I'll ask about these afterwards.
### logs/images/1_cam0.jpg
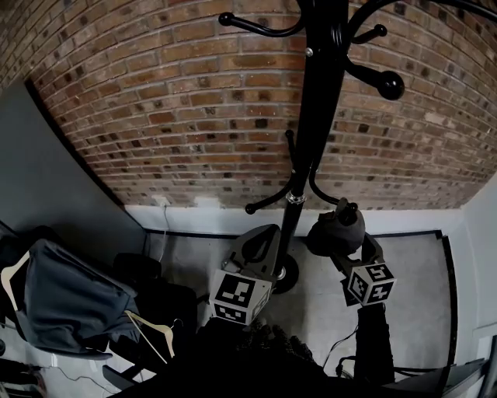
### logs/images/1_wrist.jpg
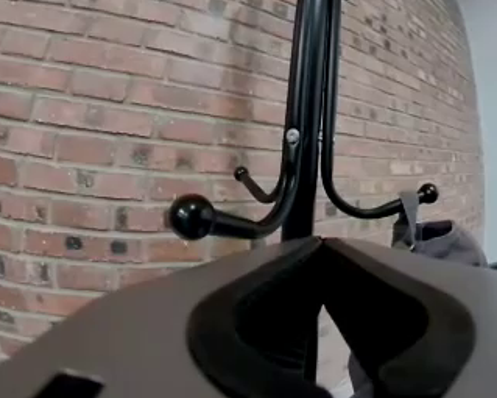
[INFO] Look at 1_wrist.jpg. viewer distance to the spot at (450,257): 18.0cm
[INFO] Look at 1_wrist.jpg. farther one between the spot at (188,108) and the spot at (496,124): the spot at (496,124)
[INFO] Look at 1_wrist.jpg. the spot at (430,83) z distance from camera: 74.5cm
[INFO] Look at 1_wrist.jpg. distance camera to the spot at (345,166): 61.2cm
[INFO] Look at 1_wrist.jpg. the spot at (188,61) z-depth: 44.3cm
